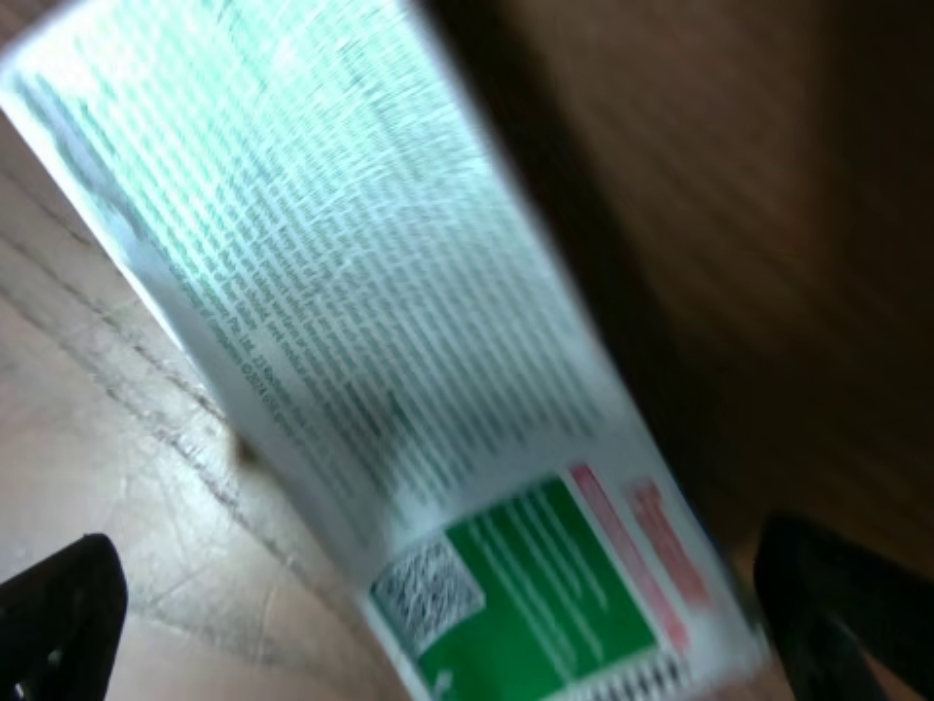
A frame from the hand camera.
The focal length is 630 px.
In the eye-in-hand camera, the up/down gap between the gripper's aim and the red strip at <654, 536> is 1.0 centimeters up.
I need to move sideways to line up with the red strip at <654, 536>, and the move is 3.3 centimeters right.
